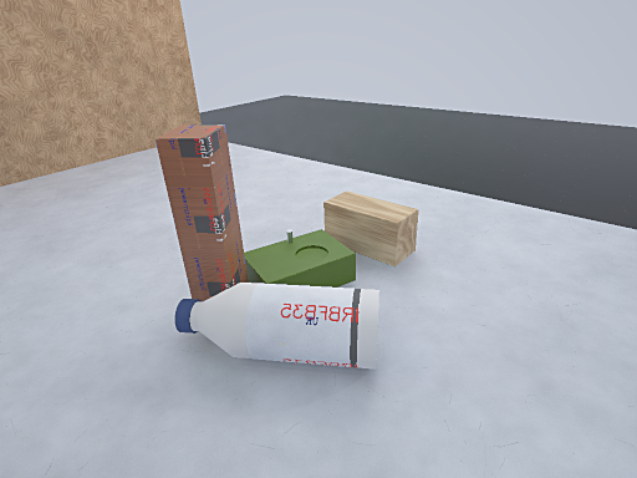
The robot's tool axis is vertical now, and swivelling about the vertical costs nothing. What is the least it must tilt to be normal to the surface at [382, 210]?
approx. 1°
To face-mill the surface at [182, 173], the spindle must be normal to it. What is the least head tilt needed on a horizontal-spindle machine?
approx. 0°
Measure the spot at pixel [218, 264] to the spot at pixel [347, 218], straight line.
approx. 7in
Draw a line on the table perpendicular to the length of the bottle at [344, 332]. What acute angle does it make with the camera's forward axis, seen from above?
approx. 9°
